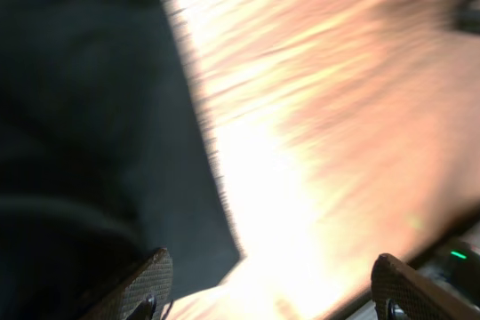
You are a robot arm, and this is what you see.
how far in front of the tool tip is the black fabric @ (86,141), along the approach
Roughly 9.3 cm.
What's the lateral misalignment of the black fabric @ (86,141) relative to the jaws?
11.6 cm to the left, more or less.
